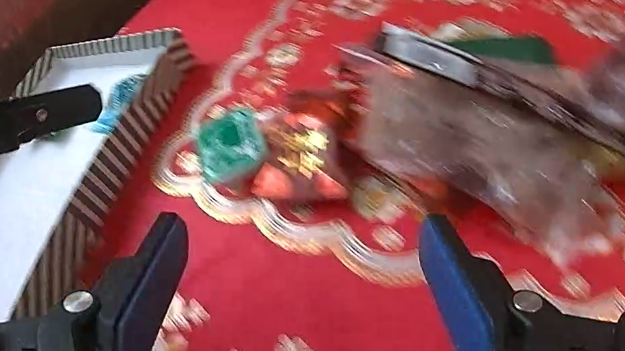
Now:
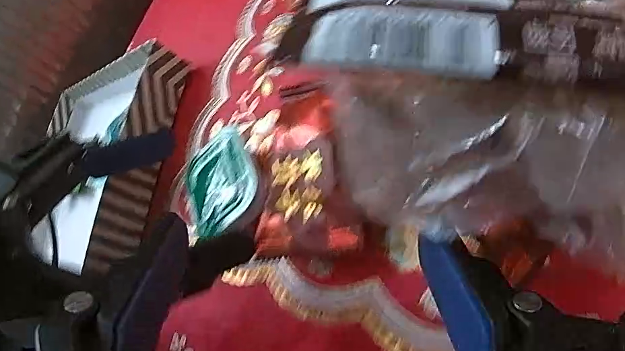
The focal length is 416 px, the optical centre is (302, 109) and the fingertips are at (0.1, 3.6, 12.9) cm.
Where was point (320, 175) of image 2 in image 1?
[323, 152]
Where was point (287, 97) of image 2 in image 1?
[296, 98]
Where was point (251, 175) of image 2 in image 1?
[261, 144]
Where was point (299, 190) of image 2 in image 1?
[303, 159]
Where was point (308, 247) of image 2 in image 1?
[300, 197]
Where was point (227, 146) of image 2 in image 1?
[243, 120]
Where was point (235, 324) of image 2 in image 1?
[217, 251]
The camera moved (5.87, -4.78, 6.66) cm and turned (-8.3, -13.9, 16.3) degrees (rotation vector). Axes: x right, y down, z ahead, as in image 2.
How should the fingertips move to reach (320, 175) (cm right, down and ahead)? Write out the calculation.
In image 1: (323, 152)
Lens distortion: small
Corrected for the turn = (323, 152) rotated by (8.3, 13.9, -16.3) degrees = (429, 70)
Parallax in x = 429 − 320 = 109 px
Pixels from centre = 429 − 302 = 127 px
Depth = (focal length × move right − pixels from centre × move ahead) ÷ parallax = (416 × 5.87 − 127 × 6.66) ÷ 109 = (2441.92 − 845.82) ÷ 109 = 1596.1 ÷ 109 = 14.6 cm
Right of the camera = (x − centre x) × depth ÷ focal length = (320 − 302) × 14.6 ÷ 416 = 0.6 cm
Down from the camera = (y − centre y) × depth ÷ focal length = (175 − 109) × 14.6 ÷ 416 = 2.3 cm
From the fingertips = (right, down, depth) − fingertips = (0.6, 2.3, 14.6) − (0.1, 3.6, 12.9) = (0.5, -1.3, 1.7) cm
Between the fingers? no
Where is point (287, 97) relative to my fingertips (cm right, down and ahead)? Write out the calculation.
In image 1: (296, 98)
Lens distortion: small
Corrected for the turn = (296, 98) rotated by (8.3, 13.9, -16.3) degrees = (386, 24)
Parallax in x = 386 − 287 = 99 px
Pixels from centre = 386 − 302 = 84 px
Depth = (focal length × move right − pixels from centre × move ahead) ÷ parallax = (416 × 5.87 − 84 × 6.66) ÷ 99 = (2441.92 − 559.44) ÷ 99 = 1882.48 ÷ 99 = 19.0 cm
Right of the camera = (x − centre x) × depth ÷ focal length = (287 − 302) × 19.0 ÷ 416 = -0.7 cm
Down from the camera = (y − centre y) × depth ÷ focal length = (97 − 109) × 19.0 ÷ 416 = -0.5 cm
From the fingertips = (right, down, depth) − fingertips = (-0.7, -0.5, 19.0) − (0.1, 3.6, 12.9) = (-0.8, -4.1, 6.1) cm
Between the fingers? no
